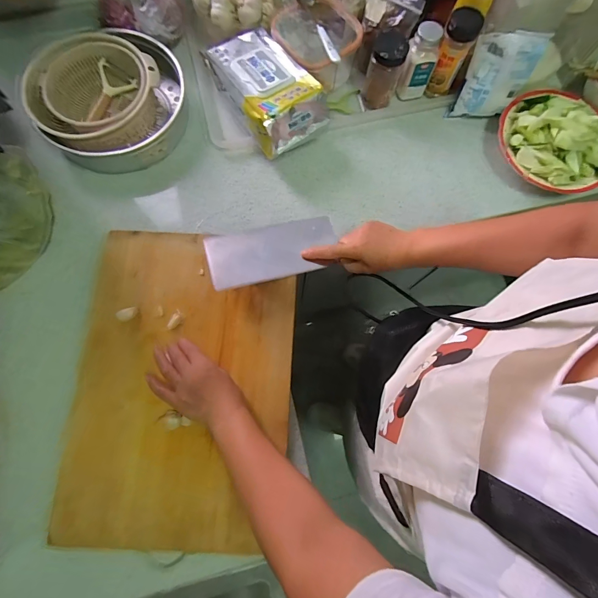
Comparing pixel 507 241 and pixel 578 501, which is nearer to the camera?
pixel 578 501

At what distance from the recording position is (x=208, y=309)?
0.535 metres

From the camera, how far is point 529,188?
0.622 meters

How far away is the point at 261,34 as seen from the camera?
23.55 inches

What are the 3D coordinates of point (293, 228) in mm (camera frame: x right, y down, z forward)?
(-8, -110, 526)

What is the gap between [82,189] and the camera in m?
0.593

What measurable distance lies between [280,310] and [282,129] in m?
0.285

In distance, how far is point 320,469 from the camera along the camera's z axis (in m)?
1.248

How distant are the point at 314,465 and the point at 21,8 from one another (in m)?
1.438

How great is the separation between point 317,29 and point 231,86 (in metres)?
0.185

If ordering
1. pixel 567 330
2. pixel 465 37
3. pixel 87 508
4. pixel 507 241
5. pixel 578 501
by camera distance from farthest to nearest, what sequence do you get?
pixel 465 37, pixel 87 508, pixel 507 241, pixel 567 330, pixel 578 501

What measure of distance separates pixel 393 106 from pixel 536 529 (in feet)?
2.307

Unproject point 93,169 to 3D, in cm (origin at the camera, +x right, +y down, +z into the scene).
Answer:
(-36.7, -23.1, 60.5)

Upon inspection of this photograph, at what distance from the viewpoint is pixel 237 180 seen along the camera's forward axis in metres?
0.608

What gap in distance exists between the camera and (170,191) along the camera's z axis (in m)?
0.592

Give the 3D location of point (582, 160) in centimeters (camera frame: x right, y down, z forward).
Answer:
(48.3, -23.6, 57.5)

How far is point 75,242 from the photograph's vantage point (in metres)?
0.575

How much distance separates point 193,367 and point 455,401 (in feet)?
1.135

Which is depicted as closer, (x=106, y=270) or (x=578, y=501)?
(x=578, y=501)

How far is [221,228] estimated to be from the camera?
0.588m

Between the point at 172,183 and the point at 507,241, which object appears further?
the point at 172,183

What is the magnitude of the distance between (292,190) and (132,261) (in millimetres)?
296

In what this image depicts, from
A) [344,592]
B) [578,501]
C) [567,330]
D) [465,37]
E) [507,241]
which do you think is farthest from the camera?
[465,37]
